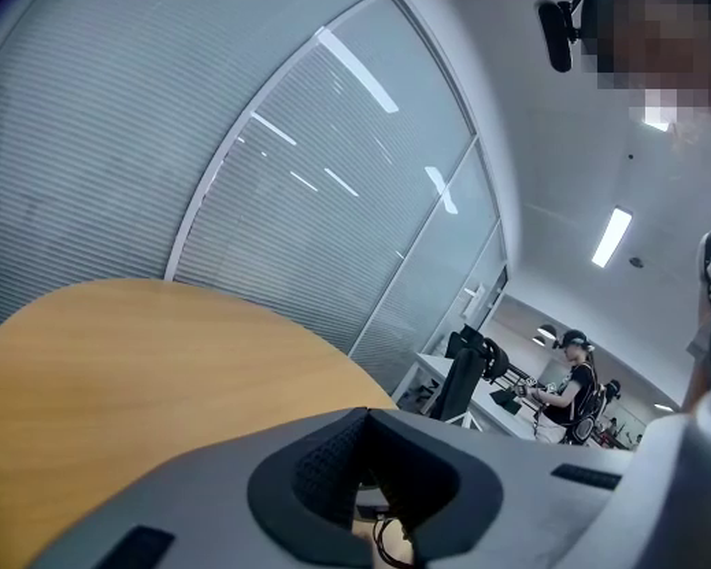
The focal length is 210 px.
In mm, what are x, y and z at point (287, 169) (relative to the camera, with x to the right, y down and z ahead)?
(-261, -441, 735)

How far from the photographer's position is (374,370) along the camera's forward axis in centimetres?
168.9

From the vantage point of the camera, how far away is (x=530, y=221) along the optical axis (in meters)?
2.574

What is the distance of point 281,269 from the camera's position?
88.9 cm

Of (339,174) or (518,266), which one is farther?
(518,266)

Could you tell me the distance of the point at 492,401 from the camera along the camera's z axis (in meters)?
1.172

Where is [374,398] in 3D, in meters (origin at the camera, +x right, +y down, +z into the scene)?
(0.059, 0.368, 0.604)

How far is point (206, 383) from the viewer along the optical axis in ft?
1.085

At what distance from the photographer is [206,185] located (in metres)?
0.588

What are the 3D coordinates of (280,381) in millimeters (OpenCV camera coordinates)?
(-188, 234, 457)

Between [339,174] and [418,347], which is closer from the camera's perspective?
[339,174]

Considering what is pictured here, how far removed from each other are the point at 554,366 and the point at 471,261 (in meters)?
4.200

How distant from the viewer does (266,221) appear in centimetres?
77.3

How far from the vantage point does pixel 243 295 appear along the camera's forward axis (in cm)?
82.6

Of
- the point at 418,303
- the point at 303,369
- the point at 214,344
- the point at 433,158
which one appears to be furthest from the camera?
the point at 418,303

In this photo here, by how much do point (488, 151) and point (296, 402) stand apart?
6.639 ft

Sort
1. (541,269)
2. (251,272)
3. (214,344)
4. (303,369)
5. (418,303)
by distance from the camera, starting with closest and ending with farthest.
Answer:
1. (214,344)
2. (303,369)
3. (251,272)
4. (418,303)
5. (541,269)

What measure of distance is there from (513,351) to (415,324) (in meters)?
4.177

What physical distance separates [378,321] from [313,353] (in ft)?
2.621

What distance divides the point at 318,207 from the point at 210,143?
18.59 inches

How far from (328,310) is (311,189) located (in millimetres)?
618

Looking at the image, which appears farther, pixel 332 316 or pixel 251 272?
pixel 332 316

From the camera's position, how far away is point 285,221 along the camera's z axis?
2.680 feet
